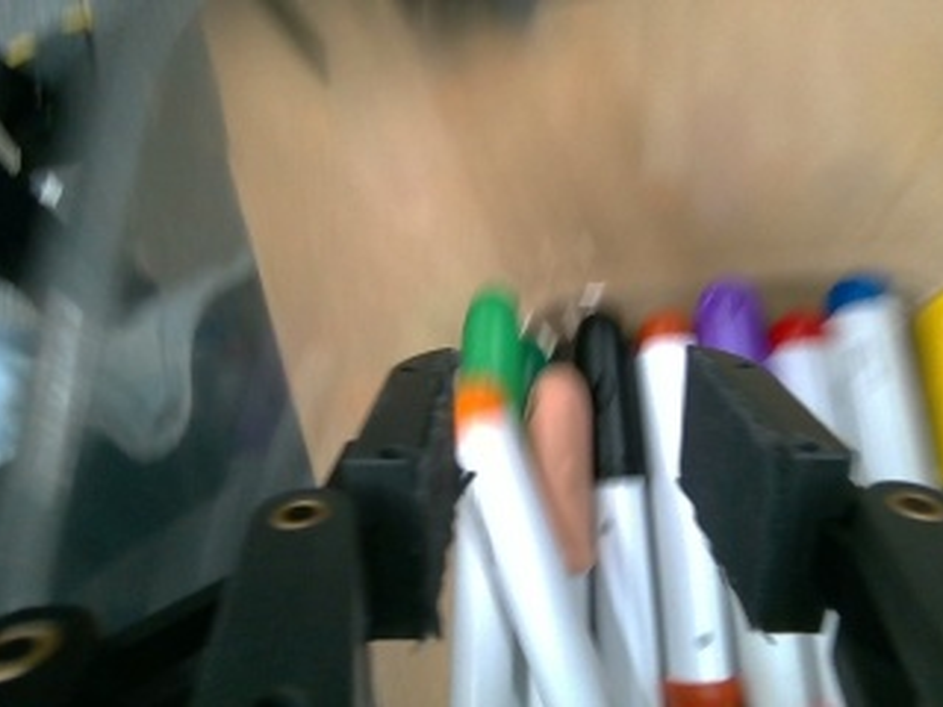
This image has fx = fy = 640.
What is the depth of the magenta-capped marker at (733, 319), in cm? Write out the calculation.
True span ≈ 1.7 cm
Edge pixels: (696, 319), (764, 319)
Span in pixels = 764 - 696 = 68 px
Depth = focal length · true span / span in pixels = 640 · 1.7 / 68 = 16.0 cm
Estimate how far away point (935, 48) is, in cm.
18.3
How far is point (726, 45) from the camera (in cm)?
20.2
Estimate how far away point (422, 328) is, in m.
0.20
